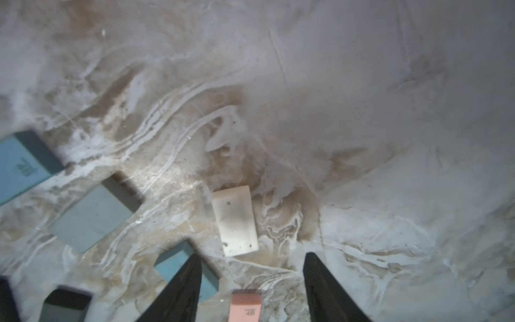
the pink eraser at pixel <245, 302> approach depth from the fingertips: 2 cm.
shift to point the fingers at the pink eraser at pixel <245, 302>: Left: 1 cm; down: 7 cm.
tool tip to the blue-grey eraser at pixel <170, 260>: 6 cm.
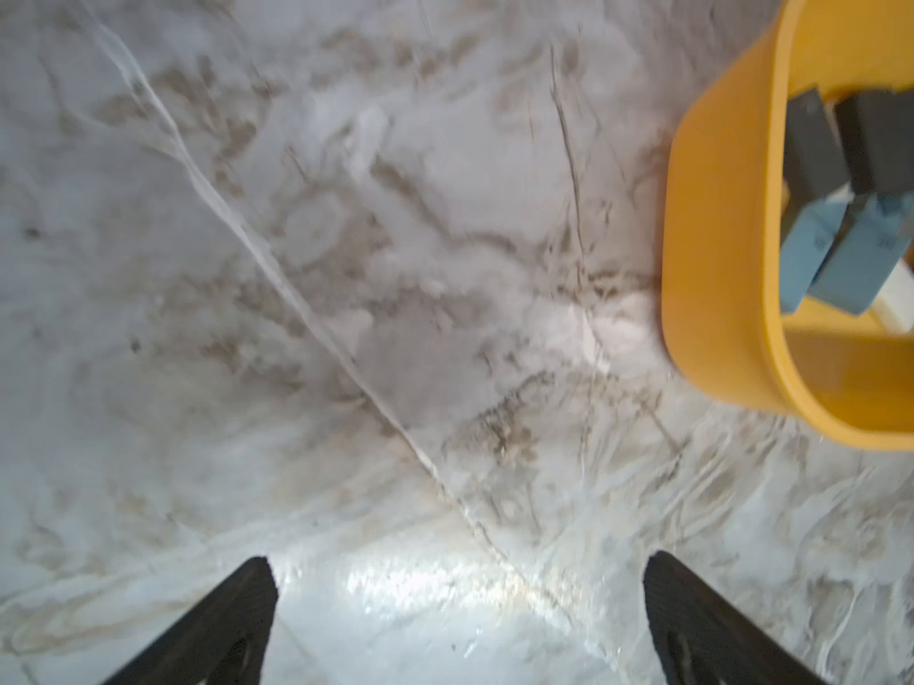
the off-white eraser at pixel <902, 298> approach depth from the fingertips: 13 cm.
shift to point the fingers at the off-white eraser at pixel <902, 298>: Right: 24 cm; up: 2 cm.
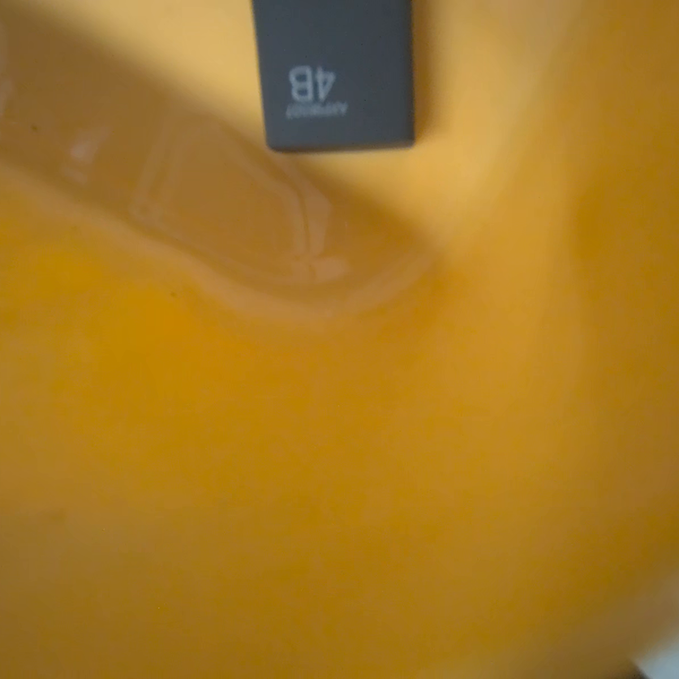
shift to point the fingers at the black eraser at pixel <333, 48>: Left: 1 cm; up: 10 cm.
